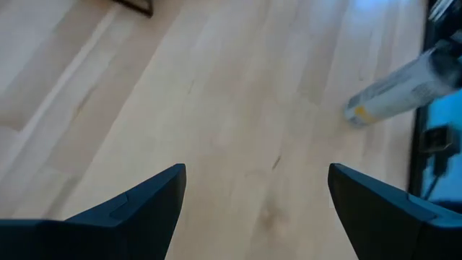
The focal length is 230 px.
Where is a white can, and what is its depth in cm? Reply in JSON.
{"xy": [426, 79], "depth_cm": 26.3}
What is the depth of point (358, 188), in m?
0.082
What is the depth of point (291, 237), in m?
0.330
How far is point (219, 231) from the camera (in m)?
0.313
